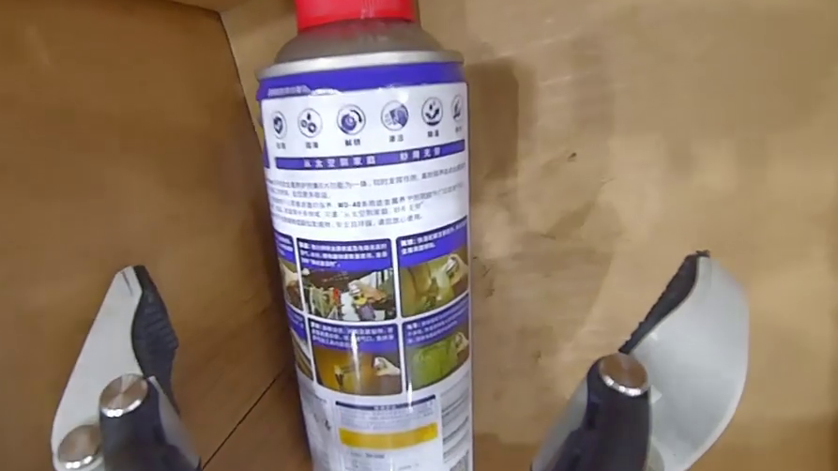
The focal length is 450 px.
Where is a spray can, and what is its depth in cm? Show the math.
Position in the image: (368, 253)
Endpoints: (272, 227), (470, 214)
Size in pixels = √((470 − 272)² + (227 − 214)²) = 198 px
Real size ≈ 5.8 cm
Distance from the camera = focal length × real size ÷ size in pixels = 450 × 5.8 ÷ 198 = 13.2 cm
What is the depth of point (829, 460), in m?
0.169
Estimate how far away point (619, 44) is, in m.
0.142
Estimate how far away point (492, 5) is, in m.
0.148
